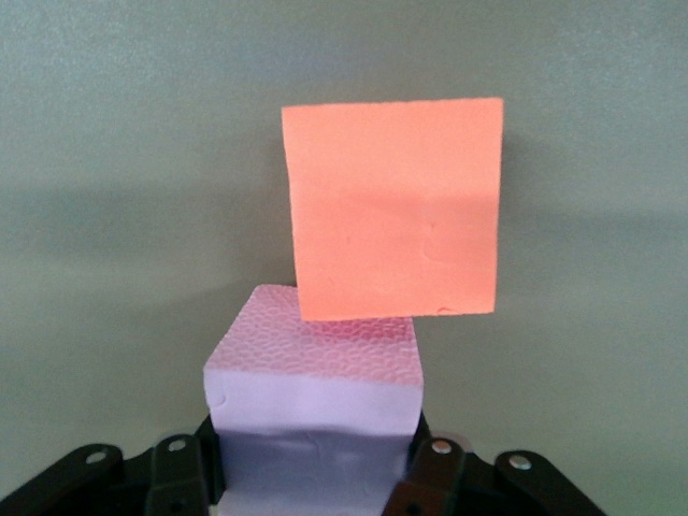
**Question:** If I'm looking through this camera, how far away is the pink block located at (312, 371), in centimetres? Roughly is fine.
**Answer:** 11 cm

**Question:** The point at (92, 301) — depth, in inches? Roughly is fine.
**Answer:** 7 in

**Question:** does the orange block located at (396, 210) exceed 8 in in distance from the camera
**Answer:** No

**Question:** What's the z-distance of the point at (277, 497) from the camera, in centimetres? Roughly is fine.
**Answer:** 12 cm

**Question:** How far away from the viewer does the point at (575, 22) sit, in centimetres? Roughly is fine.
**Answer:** 15 cm

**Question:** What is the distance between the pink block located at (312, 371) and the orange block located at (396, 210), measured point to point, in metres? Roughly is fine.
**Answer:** 0.05 m

